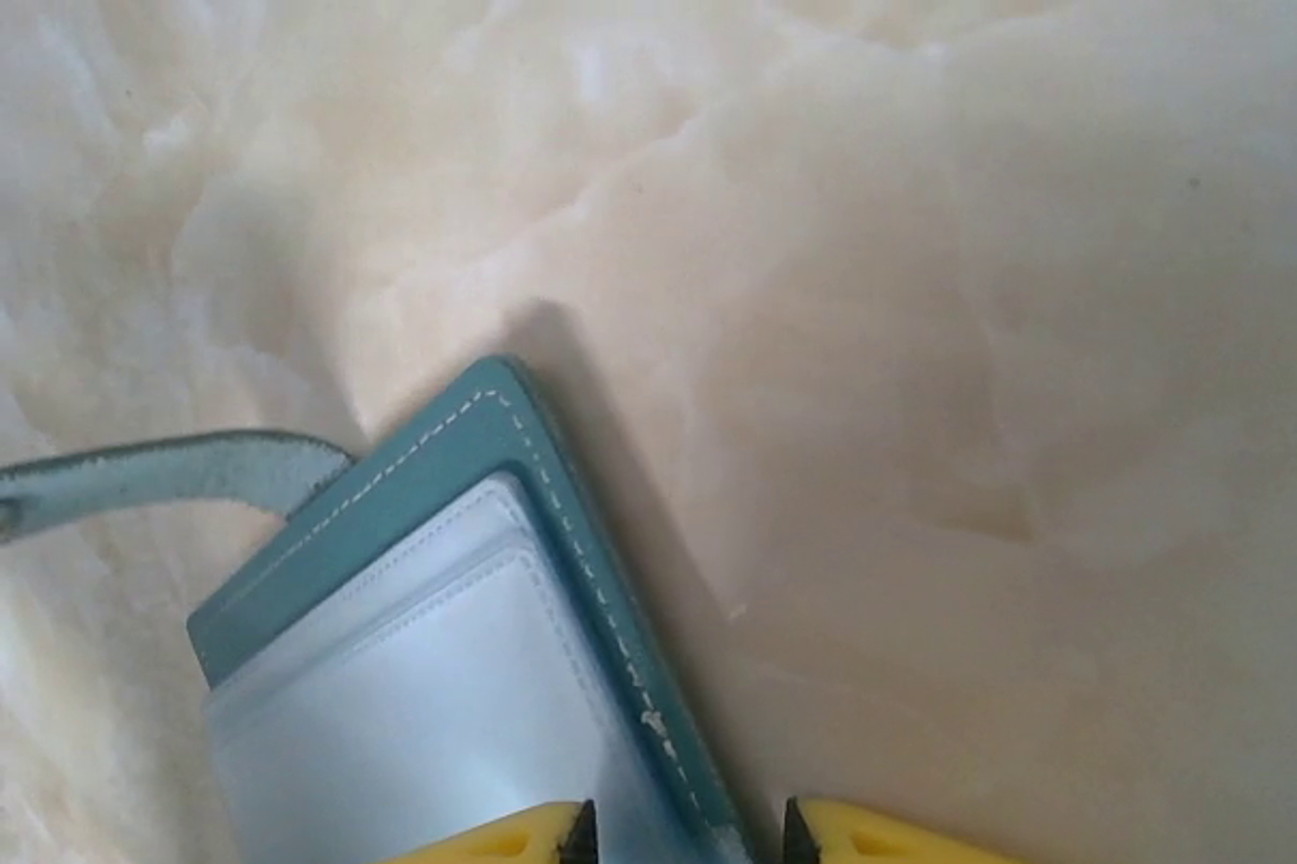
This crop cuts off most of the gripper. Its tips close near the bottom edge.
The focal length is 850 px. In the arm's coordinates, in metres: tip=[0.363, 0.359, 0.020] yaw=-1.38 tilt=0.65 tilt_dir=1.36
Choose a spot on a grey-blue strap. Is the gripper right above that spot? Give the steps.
Grey-blue strap: at (273, 472)
Spot straight below the gripper: (705, 830)
Offset right in the image ≈ -0.077 m
Offset up in the image ≈ 0.034 m
Image right, in the arm's axes = (cos(yaw), sin(yaw)) = (cos(-1.38), sin(-1.38)) = (0.190, -0.982)
Image up, in the arm's axes = (-sin(yaw), cos(yaw)) = (0.982, 0.190)
Move = offset right · image right + offset up · image up = -0.077 · (0.190, -0.982) + 0.034 · (0.982, 0.190) = (0.019, 0.082) m
Target = tip + move = (0.363, 0.359) + (0.019, 0.082) = (0.382, 0.441) m
Length of the move = √(0.019² + 0.082²) = 0.084 m
Lined up (within 0.02 m)? 0.084 ≥ 0.02, so no
